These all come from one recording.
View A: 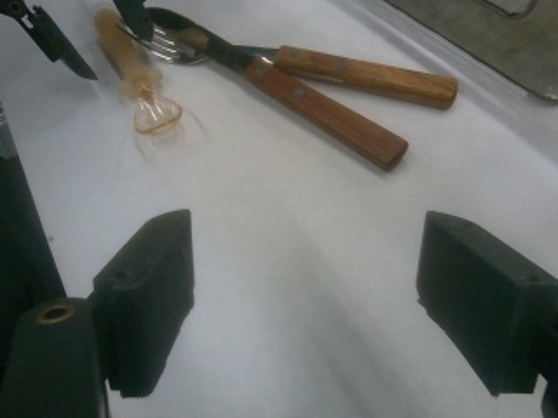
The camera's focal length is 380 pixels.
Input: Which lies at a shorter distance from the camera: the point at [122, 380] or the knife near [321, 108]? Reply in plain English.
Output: The closer one is the point at [122, 380].
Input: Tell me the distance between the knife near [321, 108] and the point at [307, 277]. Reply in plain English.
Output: About 3.3 inches.
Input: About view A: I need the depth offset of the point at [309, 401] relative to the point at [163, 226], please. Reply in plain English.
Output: Looks like 1.9 inches.
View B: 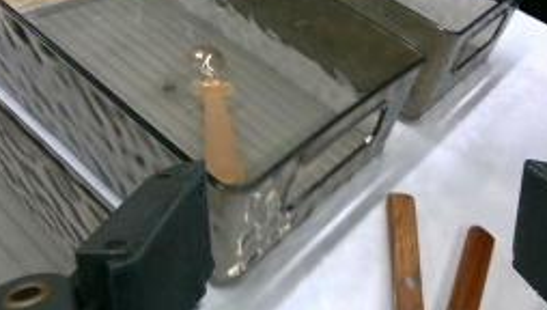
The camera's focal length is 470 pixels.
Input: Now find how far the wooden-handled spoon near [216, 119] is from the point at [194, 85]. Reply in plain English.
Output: approx 1.7 inches
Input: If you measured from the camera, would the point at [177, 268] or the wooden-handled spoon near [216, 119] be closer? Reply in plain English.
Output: Should be the point at [177, 268].
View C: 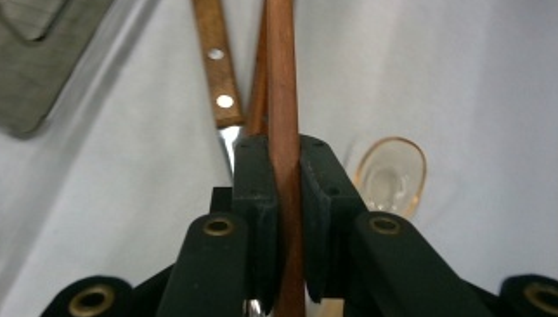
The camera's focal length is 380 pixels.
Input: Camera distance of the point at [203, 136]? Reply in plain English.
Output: I'd say 7.0 inches.
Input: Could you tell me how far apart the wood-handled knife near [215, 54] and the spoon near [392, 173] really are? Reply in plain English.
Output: It comes to 3.9 inches.
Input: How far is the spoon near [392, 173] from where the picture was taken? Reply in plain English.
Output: I'd estimate 6.9 inches.
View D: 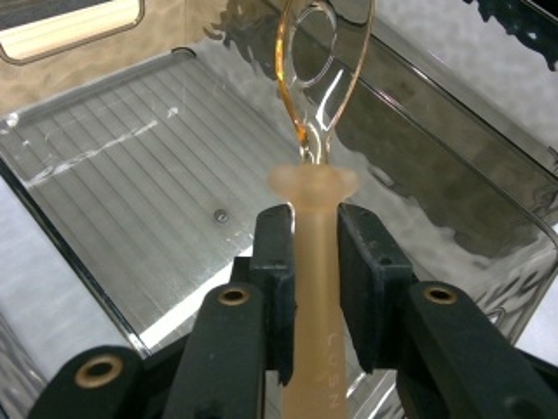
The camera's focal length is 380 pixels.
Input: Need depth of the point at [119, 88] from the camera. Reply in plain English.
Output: Estimated at 9.8 inches.
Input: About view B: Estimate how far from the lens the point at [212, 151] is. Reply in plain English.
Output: It's 10.4 inches away.
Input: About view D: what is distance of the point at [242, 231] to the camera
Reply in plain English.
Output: Roughly 8.4 inches.
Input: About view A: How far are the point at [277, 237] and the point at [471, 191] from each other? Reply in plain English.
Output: They're about 3.6 inches apart.
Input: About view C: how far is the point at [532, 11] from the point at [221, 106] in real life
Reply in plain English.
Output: It comes to 6.9 inches.
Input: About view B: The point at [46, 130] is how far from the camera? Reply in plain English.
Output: Maybe 10.9 inches.
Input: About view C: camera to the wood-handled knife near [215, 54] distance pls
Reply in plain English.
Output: About 7.0 inches from the camera.
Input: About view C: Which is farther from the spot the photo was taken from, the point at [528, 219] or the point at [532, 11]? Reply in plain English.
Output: The point at [532, 11] lies farther out.
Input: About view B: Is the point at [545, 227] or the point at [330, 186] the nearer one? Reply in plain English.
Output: The point at [545, 227], I think.
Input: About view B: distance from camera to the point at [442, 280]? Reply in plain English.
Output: Around 9.6 inches.
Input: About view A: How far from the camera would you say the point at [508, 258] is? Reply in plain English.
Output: It's about 2.9 inches away.
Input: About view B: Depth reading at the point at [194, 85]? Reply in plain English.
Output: The point at [194, 85] sits about 12.4 inches away.
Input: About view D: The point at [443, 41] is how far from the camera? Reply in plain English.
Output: Its depth is about 12.8 inches.
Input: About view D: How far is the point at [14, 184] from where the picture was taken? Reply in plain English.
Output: Maybe 7.7 inches.
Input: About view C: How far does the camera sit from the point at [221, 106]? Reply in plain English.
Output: Roughly 6.7 inches.
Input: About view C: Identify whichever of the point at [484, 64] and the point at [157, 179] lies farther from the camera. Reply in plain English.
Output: The point at [484, 64], it's more distant.
